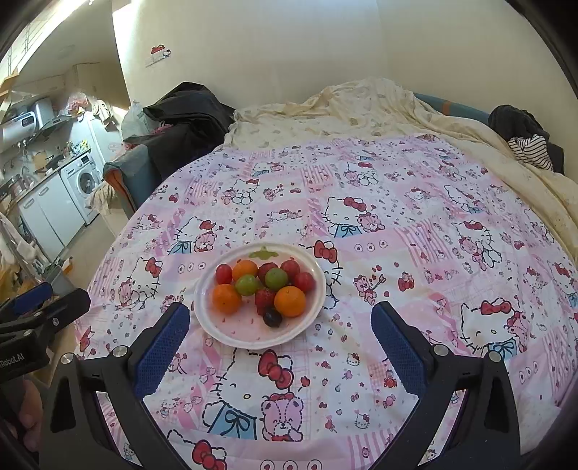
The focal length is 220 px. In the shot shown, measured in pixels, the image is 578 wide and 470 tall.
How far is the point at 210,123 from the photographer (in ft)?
3.508

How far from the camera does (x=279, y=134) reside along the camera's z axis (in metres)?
1.037

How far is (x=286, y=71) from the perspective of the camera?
1.222 metres

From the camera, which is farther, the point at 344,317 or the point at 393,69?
the point at 393,69

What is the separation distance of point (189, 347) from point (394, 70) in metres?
1.868

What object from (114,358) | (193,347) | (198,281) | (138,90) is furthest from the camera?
(138,90)

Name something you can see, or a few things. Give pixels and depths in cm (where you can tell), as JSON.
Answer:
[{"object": "washing machine", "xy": [84, 180]}, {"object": "cream blanket", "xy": [361, 108], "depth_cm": 112.8}, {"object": "dark grape", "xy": [272, 318], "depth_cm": 28.7}, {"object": "black bag", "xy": [184, 115], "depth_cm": 101.1}, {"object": "pink Hello Kitty bedspread", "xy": [415, 224], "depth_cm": 36.2}, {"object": "white plate", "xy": [238, 332], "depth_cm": 28.8}]

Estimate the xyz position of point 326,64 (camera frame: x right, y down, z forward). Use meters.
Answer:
(0.325, -1.221, 1.167)

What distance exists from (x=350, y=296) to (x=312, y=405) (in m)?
0.168

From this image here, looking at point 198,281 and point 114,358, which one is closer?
point 114,358

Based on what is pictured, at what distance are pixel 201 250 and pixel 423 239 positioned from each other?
0.404 meters

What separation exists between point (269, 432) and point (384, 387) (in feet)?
0.427

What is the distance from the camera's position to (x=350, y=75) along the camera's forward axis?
3.902ft

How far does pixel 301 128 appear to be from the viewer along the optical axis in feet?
3.468

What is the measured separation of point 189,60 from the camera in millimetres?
1097

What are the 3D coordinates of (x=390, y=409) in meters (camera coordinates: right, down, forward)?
(0.115, 0.175, 0.160)

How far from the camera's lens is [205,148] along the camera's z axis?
3.589ft

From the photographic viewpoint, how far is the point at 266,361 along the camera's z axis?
251 mm
